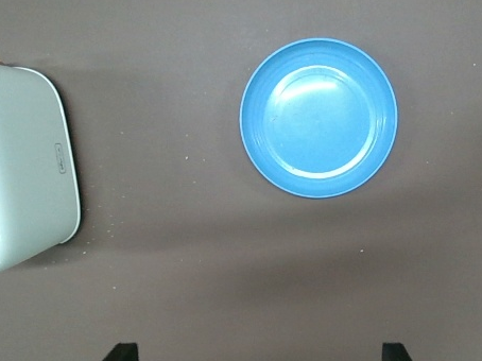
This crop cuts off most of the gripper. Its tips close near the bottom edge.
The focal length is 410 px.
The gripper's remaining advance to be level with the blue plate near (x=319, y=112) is 0.381 m.
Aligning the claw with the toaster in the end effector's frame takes 0.270 m to the left and 0.042 m up.
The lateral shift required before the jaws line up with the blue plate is 0.050 m to the right.
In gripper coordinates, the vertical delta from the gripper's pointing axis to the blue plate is 0.137 m up.
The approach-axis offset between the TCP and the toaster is 0.254 m.
